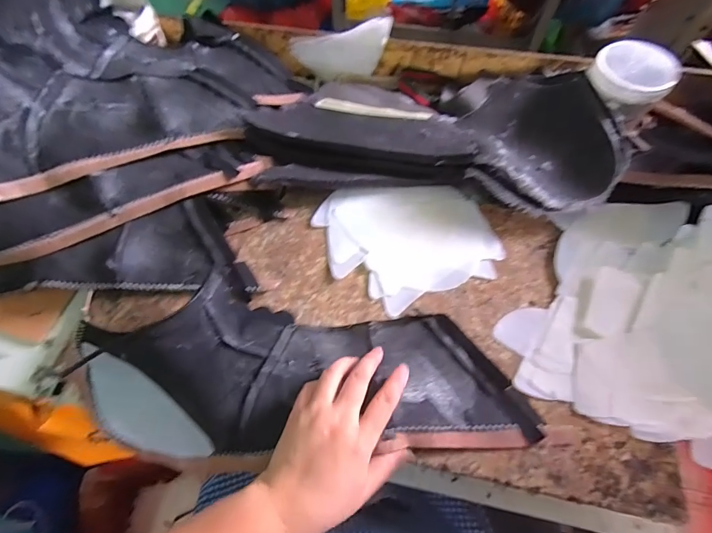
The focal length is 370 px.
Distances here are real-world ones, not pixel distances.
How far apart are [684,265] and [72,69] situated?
0.70 m

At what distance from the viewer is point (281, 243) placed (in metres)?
0.43

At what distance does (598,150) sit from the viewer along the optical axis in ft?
1.44

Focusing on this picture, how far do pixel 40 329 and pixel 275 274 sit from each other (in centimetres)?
27.6

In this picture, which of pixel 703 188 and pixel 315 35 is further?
pixel 315 35

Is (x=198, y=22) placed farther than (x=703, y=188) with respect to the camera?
Yes

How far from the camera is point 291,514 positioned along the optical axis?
25.5cm

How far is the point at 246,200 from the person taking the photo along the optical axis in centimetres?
45.0

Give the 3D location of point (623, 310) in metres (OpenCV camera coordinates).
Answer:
(0.266, 0.044, 0.369)

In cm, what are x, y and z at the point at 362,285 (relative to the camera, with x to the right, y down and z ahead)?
(0.7, 2.1, 40.7)

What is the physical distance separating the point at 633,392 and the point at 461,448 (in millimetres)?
170

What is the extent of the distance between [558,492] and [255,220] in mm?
407

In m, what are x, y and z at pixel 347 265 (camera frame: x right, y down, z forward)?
(-0.009, -0.001, 0.413)

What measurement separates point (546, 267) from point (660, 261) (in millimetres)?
106

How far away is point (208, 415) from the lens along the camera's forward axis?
1.147 ft

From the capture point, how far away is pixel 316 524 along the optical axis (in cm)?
26.0

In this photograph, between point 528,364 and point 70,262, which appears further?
point 70,262

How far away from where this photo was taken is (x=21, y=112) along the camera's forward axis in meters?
0.38

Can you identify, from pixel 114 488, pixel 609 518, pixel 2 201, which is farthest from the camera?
pixel 114 488

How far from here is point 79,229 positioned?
40.2 cm

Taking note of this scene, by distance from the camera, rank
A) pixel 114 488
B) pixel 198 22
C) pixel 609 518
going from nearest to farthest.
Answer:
pixel 609 518
pixel 198 22
pixel 114 488

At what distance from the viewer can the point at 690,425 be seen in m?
0.34

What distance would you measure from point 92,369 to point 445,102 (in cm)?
53.2
